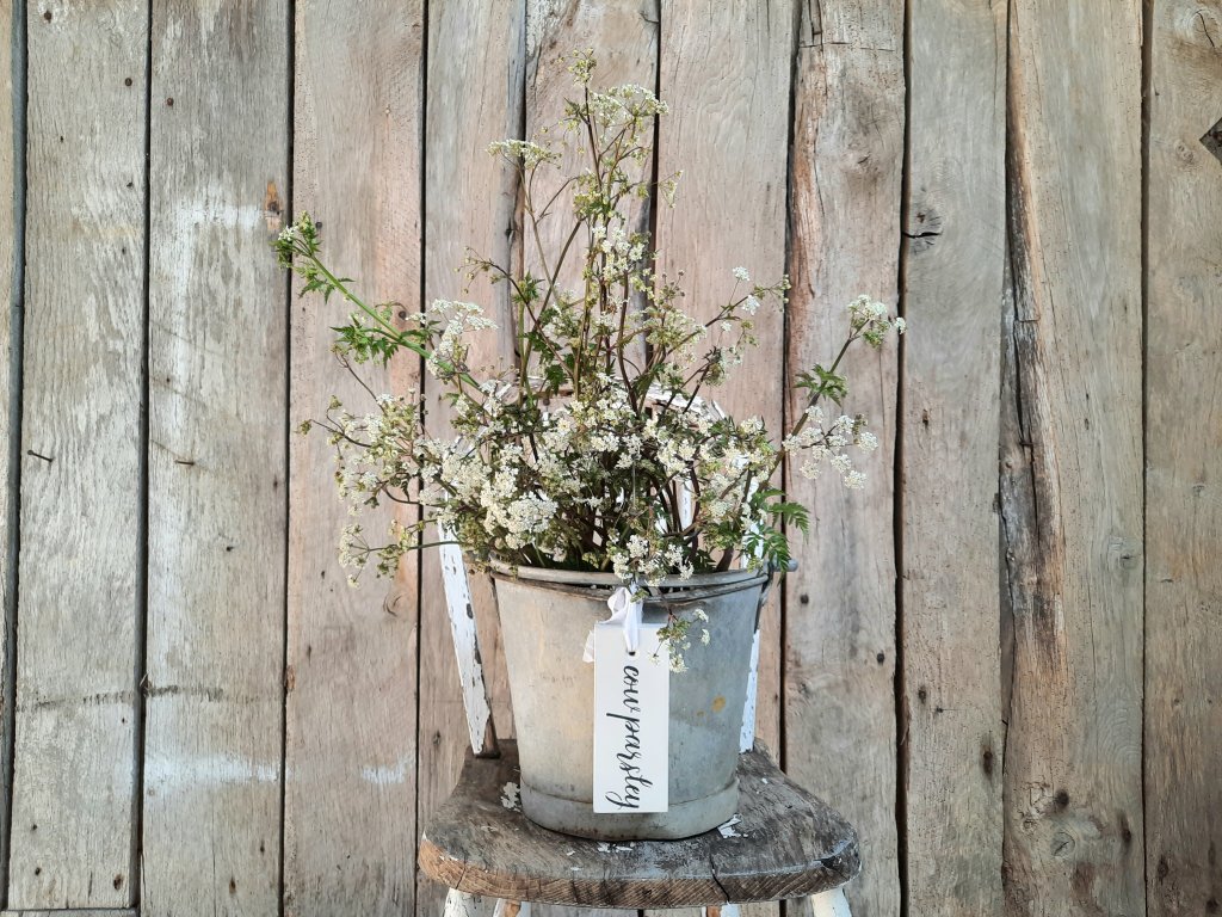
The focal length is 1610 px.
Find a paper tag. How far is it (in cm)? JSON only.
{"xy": [630, 721], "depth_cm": 144.6}
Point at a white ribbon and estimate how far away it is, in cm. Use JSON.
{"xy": [622, 617], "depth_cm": 143.2}
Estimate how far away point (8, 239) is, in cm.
198.1
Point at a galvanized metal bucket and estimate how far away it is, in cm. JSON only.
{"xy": [568, 697], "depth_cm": 148.5}
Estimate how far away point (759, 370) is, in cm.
197.5
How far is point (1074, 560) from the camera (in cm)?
200.6
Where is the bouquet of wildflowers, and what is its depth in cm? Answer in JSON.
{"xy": [584, 391], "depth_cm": 147.2}
